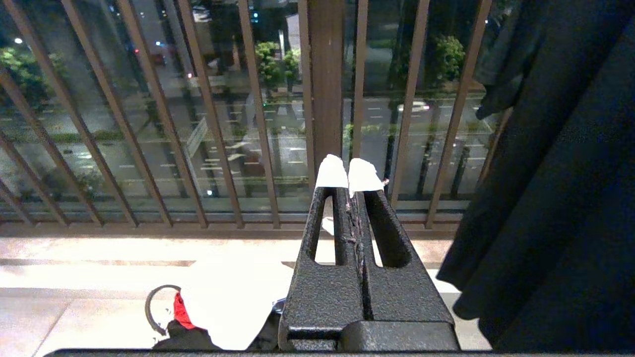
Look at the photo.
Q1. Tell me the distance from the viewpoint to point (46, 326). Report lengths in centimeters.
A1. About 120.7 cm.

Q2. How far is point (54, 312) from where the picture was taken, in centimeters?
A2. About 124.6 cm.

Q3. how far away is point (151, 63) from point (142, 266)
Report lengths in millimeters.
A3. About 789 mm apart.

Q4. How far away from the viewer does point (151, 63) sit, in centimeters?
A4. Approximately 76.1 cm.

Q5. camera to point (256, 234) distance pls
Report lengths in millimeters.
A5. Estimated at 1124 mm.

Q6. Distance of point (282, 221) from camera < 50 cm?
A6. No.

